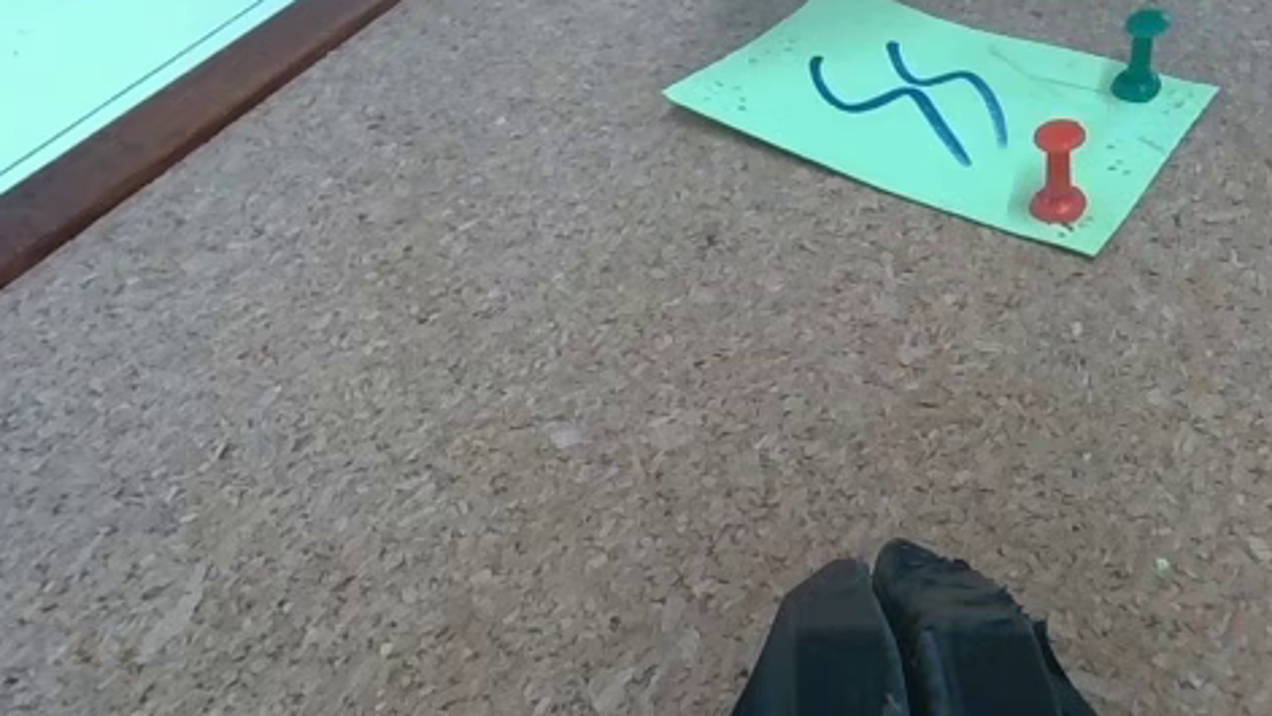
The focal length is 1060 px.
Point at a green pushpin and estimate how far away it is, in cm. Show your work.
Position in the image: (1141, 52)
Endpoints: (1133, 102), (1146, 8)
Size in pixels = sqrt((1146 - 1133)^2 + (102 - 8)^2) = 95 px
Physical size ≈ 1.4 cm
Distance from the camera = focal length * physical size / size in pixels = 1060 * 1.4 / 95 = 15.6 cm
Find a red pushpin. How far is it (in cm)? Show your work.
Position in the image: (1062, 174)
Endpoints: (1058, 120), (1058, 222)
Size in pixels = 222 - 120 = 102 px
Physical size ≈ 1.4 cm
Distance from the camera = focal length * physical size / size in pixels = 1060 * 1.4 / 102 = 14.5 cm
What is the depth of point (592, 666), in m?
0.105
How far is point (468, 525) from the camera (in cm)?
11.8
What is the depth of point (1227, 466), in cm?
11.7
